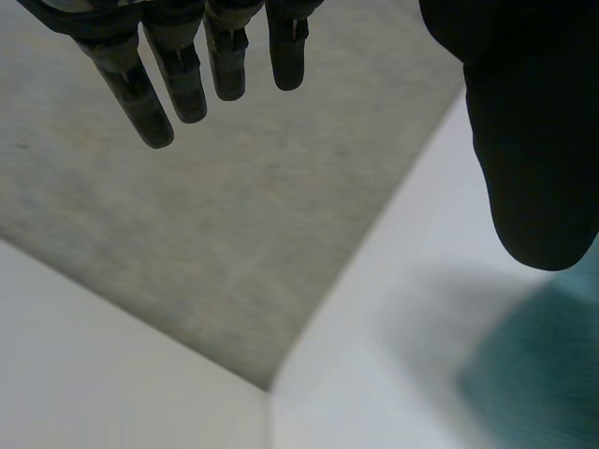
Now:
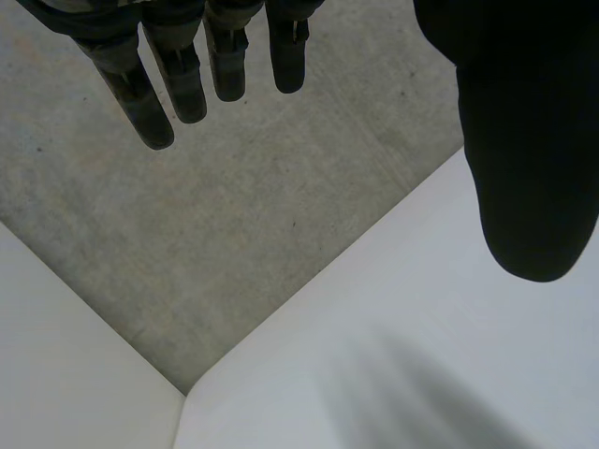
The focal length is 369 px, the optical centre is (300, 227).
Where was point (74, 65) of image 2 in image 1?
[30, 34]
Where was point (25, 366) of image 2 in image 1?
[60, 395]
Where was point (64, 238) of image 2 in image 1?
[79, 243]
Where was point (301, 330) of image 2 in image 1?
[392, 271]
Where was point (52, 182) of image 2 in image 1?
[48, 181]
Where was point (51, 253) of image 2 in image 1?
[71, 265]
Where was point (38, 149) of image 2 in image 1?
[21, 146]
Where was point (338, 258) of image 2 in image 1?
[405, 183]
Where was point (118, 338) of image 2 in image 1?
[172, 343]
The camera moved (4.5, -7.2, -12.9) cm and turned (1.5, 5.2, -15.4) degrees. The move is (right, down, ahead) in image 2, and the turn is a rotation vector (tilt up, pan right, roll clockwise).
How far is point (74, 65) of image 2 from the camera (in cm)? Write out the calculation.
Same point in image 1: (30, 34)
Lens distortion: small
With the camera's turn undone = (30, 34) rotated by (-1.5, -5.2, 15.4) degrees = (45, -38)
Disparity in y = -38 - 65 = -103 px
Pixels from centre = -38 - 227 = -265 px
Depth = (focal length × move down - pixels from centre × move ahead) / disparity = (369 × (-7.2) - (-265) × (-12.9)) / (-103) = (-2656.8 - 3418.5) / (-103) = -6075.3 / (-103) = 59.0 cm
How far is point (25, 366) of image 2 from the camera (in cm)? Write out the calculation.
Same point in image 1: (60, 395)
Lens distortion: small
With the camera's turn undone = (60, 395) rotated by (-1.5, -5.2, 15.4) degrees = (-35, 339)
Disparity in x = -35 - 25 = -60 px
Pixels from centre = -35 - 300 = -335 px
Depth = (focal length × move right - pixels from centre × move ahead) / disparity = (369 × 4.5 - (-335) × (-12.9)) / (-60) = (1660.5 - 4321.5) / (-60) = -2661 / (-60) = 44.4 cm
